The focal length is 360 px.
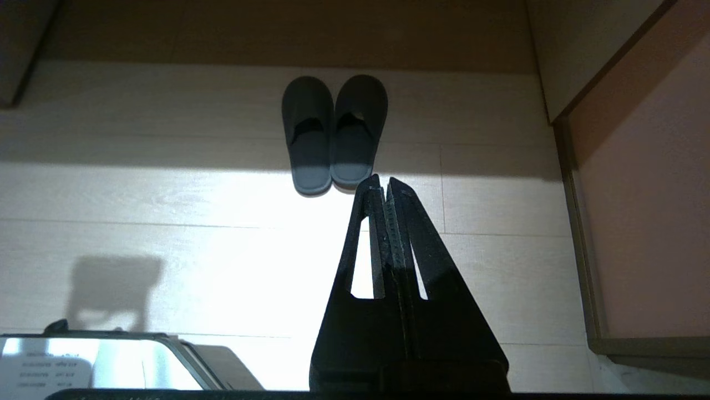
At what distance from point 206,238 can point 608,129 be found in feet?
2.489

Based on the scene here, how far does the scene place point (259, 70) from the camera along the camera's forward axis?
32.50 inches

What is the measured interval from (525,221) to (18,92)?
3.689 ft

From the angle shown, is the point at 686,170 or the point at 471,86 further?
the point at 471,86

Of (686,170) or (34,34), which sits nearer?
(686,170)

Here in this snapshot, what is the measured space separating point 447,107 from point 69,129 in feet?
2.708

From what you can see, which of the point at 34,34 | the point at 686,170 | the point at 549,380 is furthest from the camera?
the point at 34,34

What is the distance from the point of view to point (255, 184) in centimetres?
72.7

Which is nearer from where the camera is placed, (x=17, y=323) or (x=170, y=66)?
(x=17, y=323)

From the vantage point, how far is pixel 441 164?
749 mm

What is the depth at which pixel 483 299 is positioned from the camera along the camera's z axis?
65.3 cm

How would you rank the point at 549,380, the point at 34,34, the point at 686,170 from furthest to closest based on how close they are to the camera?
the point at 34,34
the point at 549,380
the point at 686,170

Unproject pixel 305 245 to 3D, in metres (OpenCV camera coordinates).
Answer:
(-0.098, 0.086, 0.685)

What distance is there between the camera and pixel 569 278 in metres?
0.670

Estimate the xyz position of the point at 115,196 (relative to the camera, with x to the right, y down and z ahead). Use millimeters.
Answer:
(-485, -7, 712)

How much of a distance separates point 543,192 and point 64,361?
2.633ft

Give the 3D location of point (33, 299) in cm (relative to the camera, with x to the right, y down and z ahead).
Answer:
(-58.4, 17.9, 63.8)

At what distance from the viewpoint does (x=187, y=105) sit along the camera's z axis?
2.591 feet

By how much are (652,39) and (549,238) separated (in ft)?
1.186

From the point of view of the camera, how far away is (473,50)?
0.855 m

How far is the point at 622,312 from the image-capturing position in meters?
0.582

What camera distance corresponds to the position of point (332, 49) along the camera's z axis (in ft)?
2.787

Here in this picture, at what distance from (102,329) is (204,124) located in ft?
1.425
